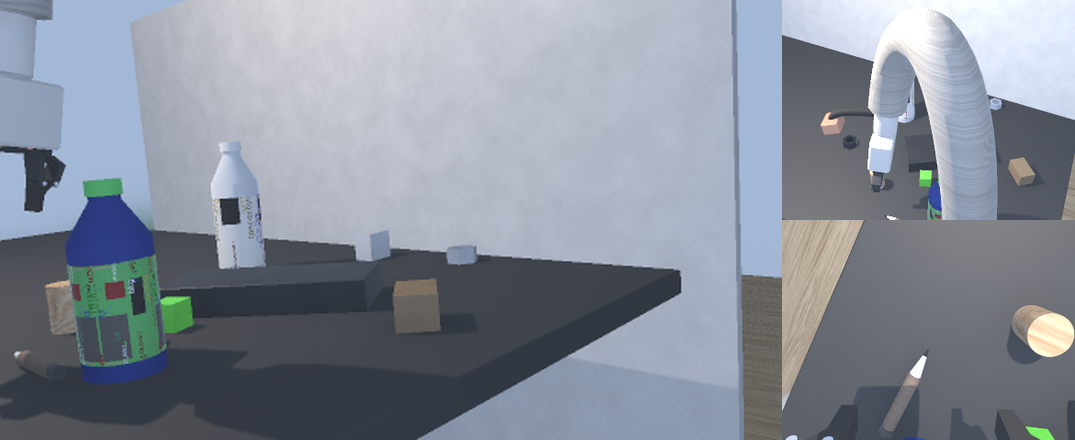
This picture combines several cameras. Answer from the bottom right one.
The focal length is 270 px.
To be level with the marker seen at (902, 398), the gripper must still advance 120 millimeters.
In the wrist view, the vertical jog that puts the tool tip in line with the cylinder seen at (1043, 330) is 18 millimeters up.
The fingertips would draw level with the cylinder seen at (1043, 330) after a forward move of 83 millimeters.
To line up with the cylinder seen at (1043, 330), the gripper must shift right.
